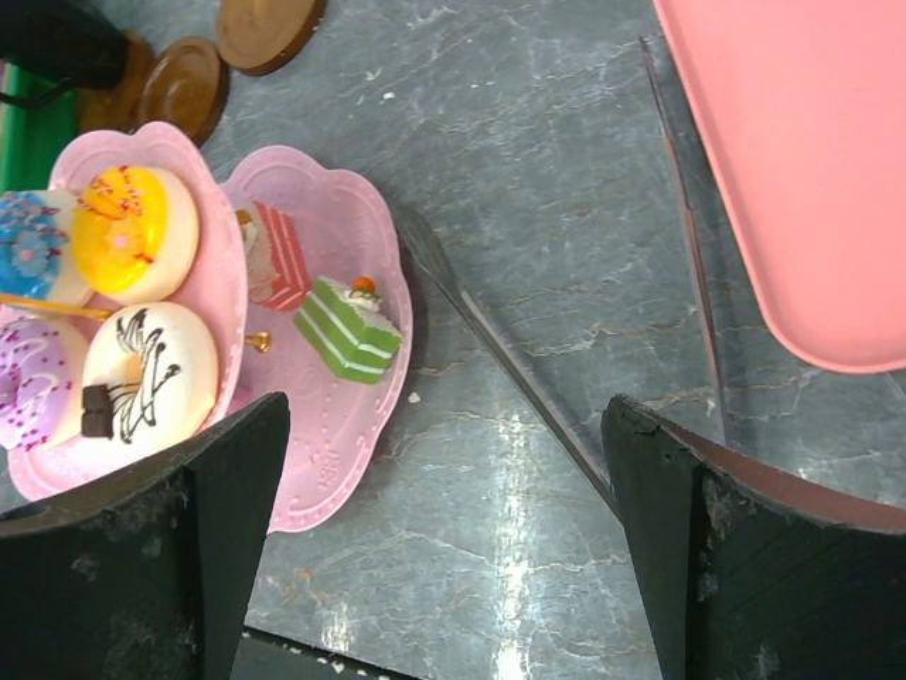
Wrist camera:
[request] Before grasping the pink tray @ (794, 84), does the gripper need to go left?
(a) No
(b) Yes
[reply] (a) No
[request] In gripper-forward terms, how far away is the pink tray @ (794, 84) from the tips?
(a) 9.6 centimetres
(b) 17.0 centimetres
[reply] (b) 17.0 centimetres
